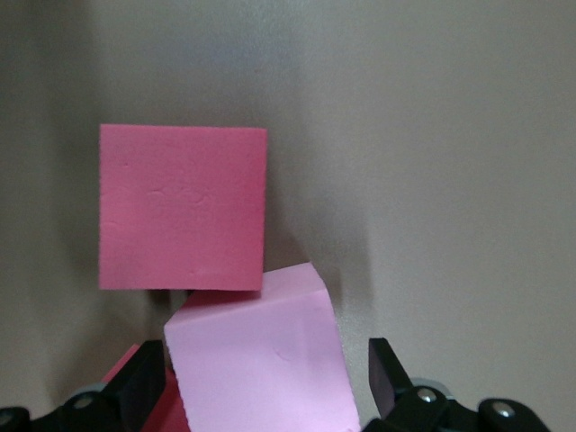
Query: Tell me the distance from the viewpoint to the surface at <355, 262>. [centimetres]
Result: About 19.1 cm.
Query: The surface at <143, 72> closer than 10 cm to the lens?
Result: No.
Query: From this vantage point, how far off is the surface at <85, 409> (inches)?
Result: About 3.9 in.
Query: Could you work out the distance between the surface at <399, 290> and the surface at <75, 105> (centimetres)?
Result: About 19.7 cm.
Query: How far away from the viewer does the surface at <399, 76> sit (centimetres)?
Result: About 18.8 cm.
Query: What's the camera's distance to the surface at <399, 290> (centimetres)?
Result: About 19.4 cm.
